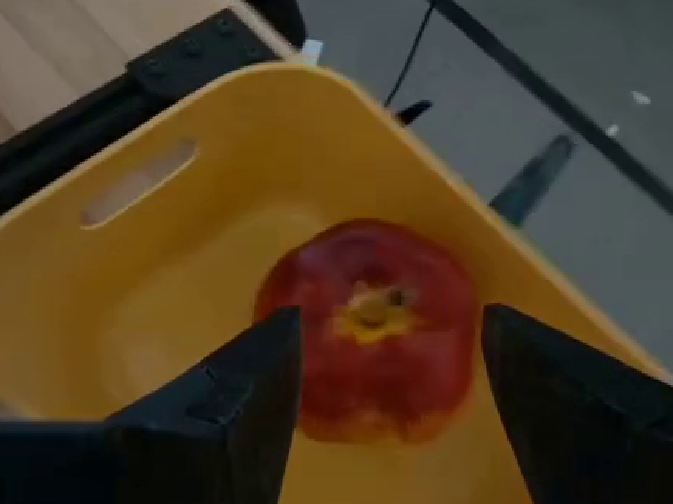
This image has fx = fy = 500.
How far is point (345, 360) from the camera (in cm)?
13.8
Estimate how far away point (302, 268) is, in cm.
14.9
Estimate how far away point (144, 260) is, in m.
0.199
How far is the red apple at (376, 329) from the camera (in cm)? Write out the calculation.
True span ≈ 6.7 cm
Edges: (333, 228), (423, 440)
Span in pixels = √((423 − 333)² + (440 − 228)²) = 230 px
Distance from the camera = focal length × true span ÷ span in pixels = 500 × 6.7 ÷ 230 = 14.6 cm
